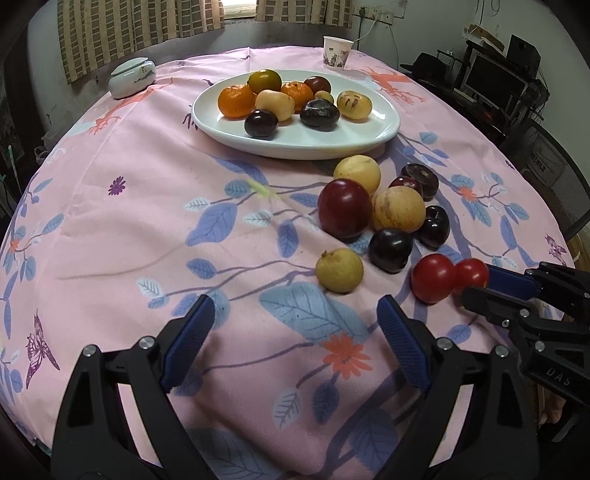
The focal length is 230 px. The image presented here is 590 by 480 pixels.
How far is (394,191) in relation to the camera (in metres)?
0.146

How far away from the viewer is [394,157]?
9.10 inches

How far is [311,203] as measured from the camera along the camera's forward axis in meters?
0.183

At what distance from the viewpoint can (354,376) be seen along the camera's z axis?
0.318 ft

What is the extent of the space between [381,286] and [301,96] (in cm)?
23.4

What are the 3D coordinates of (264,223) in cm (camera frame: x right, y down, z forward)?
(-2.2, -0.8, 16.4)

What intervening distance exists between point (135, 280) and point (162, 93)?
0.391 meters

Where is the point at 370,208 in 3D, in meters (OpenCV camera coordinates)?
(0.051, -0.017, 0.145)

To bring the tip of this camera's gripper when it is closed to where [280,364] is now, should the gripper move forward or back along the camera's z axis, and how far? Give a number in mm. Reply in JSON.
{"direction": "back", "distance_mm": 26}

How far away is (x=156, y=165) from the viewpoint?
20.5 centimetres

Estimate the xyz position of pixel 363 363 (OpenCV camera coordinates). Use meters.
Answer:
(0.037, 0.069, 0.104)

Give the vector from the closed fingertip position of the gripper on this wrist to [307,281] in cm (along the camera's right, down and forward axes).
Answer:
(0.8, -0.5, 0.8)

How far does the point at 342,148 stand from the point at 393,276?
0.109m

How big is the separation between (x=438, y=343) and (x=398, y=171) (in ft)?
0.627

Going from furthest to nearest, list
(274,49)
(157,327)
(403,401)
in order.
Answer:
(274,49) → (157,327) → (403,401)

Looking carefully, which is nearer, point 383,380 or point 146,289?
point 383,380

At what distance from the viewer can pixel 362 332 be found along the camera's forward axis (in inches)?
4.70

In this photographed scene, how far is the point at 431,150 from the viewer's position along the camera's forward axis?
9.87 inches

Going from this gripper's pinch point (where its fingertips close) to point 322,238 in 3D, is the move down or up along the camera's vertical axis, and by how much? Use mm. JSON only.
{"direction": "up", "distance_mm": 32}

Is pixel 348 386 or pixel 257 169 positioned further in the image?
pixel 257 169

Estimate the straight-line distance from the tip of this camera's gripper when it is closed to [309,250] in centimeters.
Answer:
3.4

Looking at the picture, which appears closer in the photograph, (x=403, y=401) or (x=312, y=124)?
(x=403, y=401)

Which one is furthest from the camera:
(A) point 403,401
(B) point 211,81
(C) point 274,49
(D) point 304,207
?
(C) point 274,49

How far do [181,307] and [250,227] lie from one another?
0.075m

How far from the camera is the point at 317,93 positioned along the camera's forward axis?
0.257m

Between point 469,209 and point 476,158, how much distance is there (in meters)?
0.142

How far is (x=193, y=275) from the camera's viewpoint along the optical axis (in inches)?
5.41
